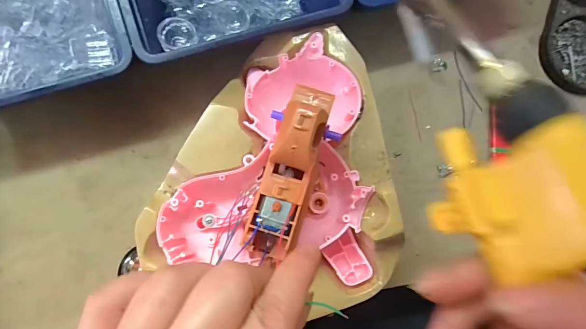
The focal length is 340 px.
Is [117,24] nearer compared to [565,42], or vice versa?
[117,24]

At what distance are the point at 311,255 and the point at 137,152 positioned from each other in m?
0.176

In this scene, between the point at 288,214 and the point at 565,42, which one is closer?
the point at 288,214

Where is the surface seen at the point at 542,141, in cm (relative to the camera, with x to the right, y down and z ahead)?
(6.9, -0.6, 9.3)

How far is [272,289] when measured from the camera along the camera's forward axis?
12.3 cm

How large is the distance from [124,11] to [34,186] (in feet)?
0.464

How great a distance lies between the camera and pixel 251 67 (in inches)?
9.43

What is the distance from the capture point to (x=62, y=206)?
241mm

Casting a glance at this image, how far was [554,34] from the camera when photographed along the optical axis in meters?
0.280

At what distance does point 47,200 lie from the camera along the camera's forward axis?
240 mm

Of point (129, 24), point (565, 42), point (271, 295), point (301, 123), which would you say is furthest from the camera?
point (565, 42)

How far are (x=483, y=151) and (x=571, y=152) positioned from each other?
19.3 centimetres

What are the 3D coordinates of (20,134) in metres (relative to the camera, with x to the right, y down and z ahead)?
(-0.202, -0.022, 0.248)

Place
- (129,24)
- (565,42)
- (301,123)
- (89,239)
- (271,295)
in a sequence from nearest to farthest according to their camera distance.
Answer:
(271,295), (301,123), (129,24), (89,239), (565,42)

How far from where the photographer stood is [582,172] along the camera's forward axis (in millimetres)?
89

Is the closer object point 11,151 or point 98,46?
point 98,46

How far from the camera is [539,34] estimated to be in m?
0.283

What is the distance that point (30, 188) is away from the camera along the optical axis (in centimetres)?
24.0

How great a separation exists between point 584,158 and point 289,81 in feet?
0.580

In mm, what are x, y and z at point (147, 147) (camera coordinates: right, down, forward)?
(-110, -13, 255)

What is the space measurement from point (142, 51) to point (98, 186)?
10.7 cm

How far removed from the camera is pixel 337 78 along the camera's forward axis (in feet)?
0.735

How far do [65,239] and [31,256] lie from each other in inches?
0.99
